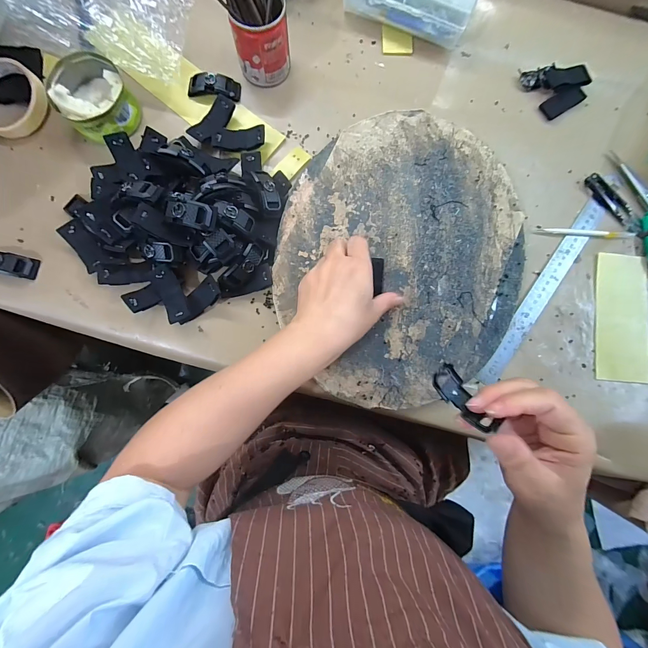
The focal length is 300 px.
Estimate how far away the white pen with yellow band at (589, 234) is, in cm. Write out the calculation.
Opposite edges: (533, 230), (634, 237)
Physical size ≈ 12.6 cm
Size in the image = √((634 − 533)² + (237 − 230)²) = 101 px
Distance from the camera = focal length × physical size ÷ size in the image = 300 × 12.6 ÷ 101 = 37.4 cm
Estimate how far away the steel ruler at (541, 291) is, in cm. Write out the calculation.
Opposite edges: (598, 204), (482, 383)
Physical size ≈ 25.9 cm
Size in the image = √((598 − 482)² + (383 − 204)²) = 213 px
Distance from the camera = focal length × physical size ÷ size in the image = 300 × 25.9 ÷ 213 = 36.5 cm
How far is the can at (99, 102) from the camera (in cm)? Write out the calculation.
Opposite edges: (57, 61), (134, 133)
Physical size ≈ 12.4 cm
Size in the image = √((134 − 57)² + (133 − 61)²) = 105 px
Distance from the camera = focal length × physical size ÷ size in the image = 300 × 12.4 ÷ 105 = 35.4 cm
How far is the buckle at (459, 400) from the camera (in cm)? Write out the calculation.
Opposite edges: (436, 371), (495, 432)
Physical size ≈ 6.6 cm
Size in the image = √((495 − 436)² + (432 − 371)²) = 85 px
Distance from the camera = focal length × physical size ÷ size in the image = 300 × 6.6 ÷ 85 = 23.3 cm
